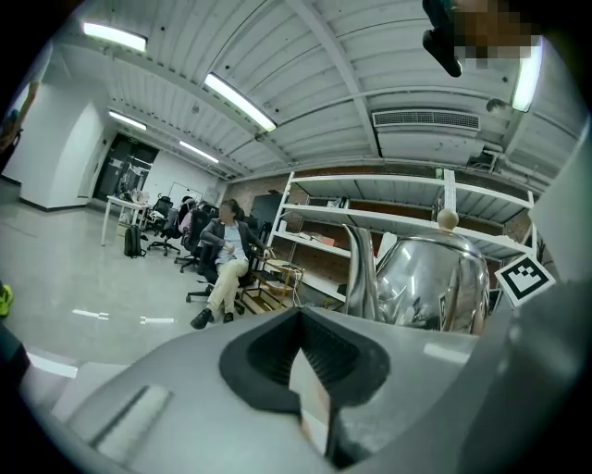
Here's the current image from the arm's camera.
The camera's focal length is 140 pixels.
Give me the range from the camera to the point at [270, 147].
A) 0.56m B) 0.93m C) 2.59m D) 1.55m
C
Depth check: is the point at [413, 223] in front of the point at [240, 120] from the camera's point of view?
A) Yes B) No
A
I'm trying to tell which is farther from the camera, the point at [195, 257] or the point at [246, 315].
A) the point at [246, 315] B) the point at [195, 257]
B
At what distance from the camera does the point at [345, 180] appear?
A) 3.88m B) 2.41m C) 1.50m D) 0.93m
C
